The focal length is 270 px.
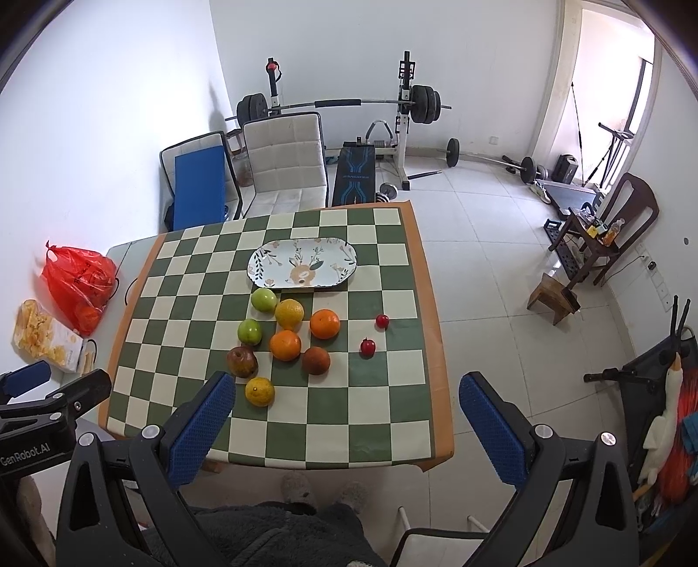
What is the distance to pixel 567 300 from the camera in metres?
1.178

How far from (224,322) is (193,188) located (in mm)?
936

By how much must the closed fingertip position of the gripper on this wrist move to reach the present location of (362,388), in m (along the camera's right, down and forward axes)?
(0.031, 0.142, 0.371)

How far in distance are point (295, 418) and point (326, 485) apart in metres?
0.753

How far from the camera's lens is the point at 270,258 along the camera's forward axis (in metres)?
0.678

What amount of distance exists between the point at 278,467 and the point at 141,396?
15.23 inches

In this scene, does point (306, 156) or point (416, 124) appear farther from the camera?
point (416, 124)

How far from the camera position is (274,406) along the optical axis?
0.484 metres

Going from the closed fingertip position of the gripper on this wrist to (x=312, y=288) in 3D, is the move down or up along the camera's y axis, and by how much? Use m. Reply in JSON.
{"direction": "up", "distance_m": 0.055}

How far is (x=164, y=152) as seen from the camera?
104.8cm

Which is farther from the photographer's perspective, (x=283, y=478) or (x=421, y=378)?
(x=283, y=478)

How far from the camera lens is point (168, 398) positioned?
0.483m

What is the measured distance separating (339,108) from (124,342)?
7.484ft

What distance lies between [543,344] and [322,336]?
1412 mm

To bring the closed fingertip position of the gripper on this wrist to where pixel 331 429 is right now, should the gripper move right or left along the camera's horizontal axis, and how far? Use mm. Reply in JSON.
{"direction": "left", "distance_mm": 27}

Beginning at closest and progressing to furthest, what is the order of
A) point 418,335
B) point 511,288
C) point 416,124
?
point 418,335, point 511,288, point 416,124

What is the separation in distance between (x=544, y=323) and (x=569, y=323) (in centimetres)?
25.0

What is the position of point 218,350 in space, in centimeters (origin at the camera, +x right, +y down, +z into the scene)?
(-28.9, 12.1, 55.1)

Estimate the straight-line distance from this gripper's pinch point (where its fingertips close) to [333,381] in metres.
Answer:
0.403

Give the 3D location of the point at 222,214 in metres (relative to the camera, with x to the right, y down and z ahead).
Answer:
(-0.602, -0.399, 1.167)

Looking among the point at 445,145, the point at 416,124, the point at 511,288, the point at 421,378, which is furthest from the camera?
the point at 445,145

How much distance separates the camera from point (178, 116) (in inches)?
44.57

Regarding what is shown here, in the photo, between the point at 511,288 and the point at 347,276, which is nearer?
the point at 347,276

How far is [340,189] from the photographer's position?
1.764 metres

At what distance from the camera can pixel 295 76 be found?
1.620 meters

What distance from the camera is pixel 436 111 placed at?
59.66 inches

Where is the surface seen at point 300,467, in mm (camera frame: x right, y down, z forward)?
(-85, 319, 422)
